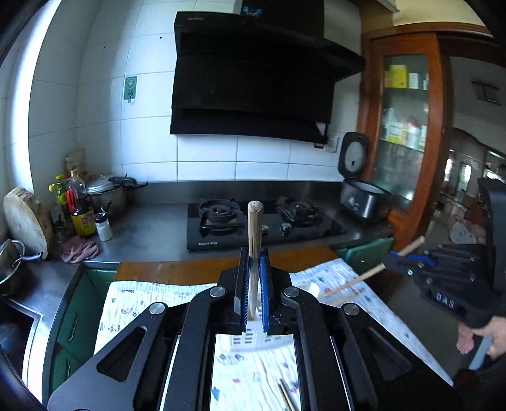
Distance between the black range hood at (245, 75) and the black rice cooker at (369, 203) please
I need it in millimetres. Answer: 922
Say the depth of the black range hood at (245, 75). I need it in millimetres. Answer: 805
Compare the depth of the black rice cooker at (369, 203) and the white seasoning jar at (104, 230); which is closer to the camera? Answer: white seasoning jar
